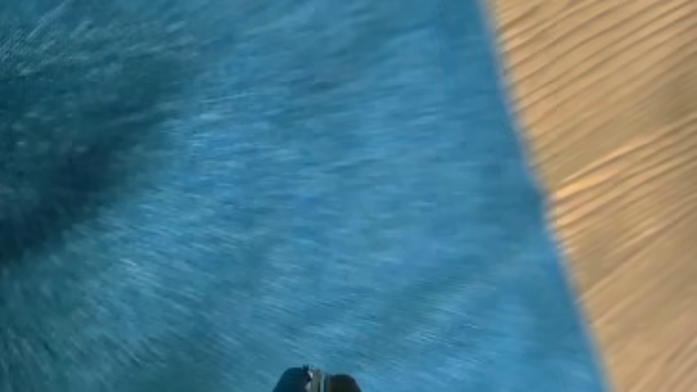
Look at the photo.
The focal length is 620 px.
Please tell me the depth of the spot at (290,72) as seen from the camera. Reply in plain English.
From where the picture was taken, the spot at (290,72) is about 16.5 centimetres away.

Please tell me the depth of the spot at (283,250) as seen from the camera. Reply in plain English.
From where the picture was taken, the spot at (283,250) is about 16.2 centimetres away.

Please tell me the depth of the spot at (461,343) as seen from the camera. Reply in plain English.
From where the picture was taken, the spot at (461,343) is about 18.9 centimetres away.

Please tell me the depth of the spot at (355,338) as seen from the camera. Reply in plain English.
From where the picture was taken, the spot at (355,338) is about 17.1 centimetres away.

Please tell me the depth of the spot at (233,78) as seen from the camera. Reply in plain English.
From where the picture was taken, the spot at (233,78) is about 15.7 centimetres away.

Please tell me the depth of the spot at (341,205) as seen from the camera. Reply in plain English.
From where the picture was taken, the spot at (341,205) is about 17.2 centimetres away.

